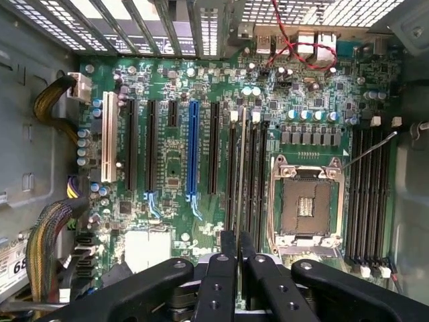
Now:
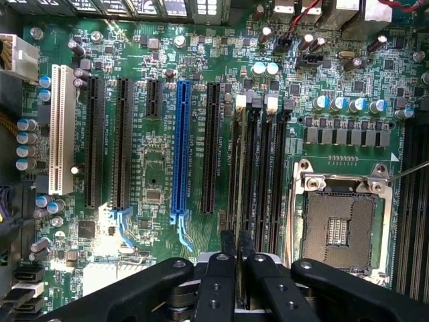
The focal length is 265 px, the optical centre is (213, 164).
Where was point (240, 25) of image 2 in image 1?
[234, 60]
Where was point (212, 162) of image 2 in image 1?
[215, 158]
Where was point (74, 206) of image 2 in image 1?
[116, 191]
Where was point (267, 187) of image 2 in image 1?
[254, 175]
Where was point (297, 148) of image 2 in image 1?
[275, 147]
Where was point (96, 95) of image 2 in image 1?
[133, 112]
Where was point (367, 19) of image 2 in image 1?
[319, 59]
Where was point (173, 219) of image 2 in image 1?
[188, 198]
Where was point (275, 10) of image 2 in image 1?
[257, 51]
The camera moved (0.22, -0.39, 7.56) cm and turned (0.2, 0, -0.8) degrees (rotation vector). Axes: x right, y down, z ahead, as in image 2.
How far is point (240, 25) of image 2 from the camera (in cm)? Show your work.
Match in image 1: (234, 60)
Lens distortion: small
Corrected for the turn = (234, 60) rotated by (-0.2, 0, 0.8) degrees = (235, 61)
Shift in y = 61 − 25 = 36 px
Pixels from centre = 61 − 164 = -103 px
Depth = (focal length × move down − pixels from centre × move ahead) ÷ shift = (265 × (-0.39) − (-103) × 7.56) ÷ 36 = (-103.35 − (-778.68)) ÷ 36 = 675.33 ÷ 36 = 18.8 cm
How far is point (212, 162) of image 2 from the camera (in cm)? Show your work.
Match in image 1: (215, 158)
Lens distortion: small
Corrected for the turn = (215, 158) rotated by (-0.2, 0, 0.8) degrees = (215, 159)
Shift in x = 215 − 212 = 3 px, too small to triangulate
Estimated depth ≈ 18.3 cm
